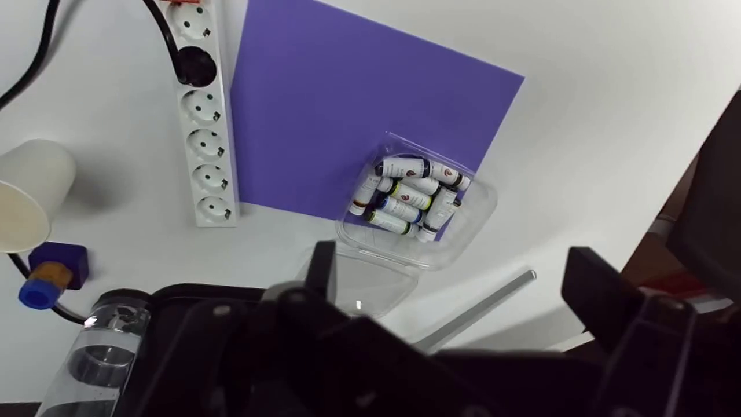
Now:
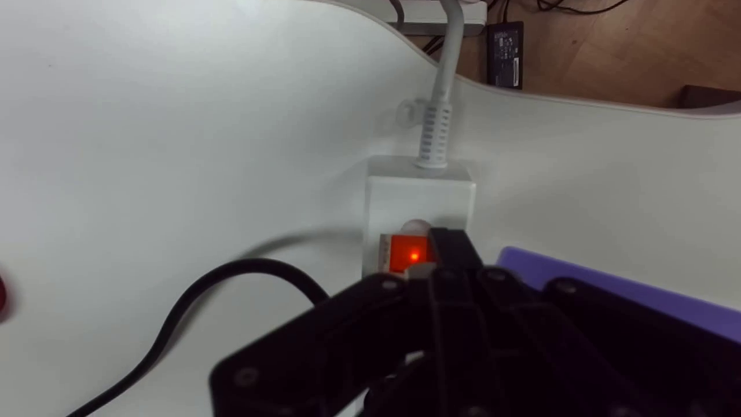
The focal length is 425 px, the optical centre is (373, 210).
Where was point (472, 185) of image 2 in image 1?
out of view
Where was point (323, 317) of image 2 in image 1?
on the gripper
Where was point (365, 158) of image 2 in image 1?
out of view
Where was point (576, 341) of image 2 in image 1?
on the gripper
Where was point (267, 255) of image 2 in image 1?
out of view
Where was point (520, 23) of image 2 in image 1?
out of view
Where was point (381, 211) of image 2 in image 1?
out of view
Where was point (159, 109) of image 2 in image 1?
out of view
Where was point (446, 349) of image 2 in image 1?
on the gripper
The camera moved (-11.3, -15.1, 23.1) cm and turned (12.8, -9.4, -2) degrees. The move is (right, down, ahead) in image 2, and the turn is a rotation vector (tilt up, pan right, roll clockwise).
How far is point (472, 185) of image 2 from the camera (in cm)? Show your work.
Same point in image 1: out of view, so can't triangulate
Depth ≈ 18.6 cm
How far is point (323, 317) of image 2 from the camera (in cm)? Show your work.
Same point in image 1: it moves with the camera, so can't triangulate
Depth ≈ 10.5 cm
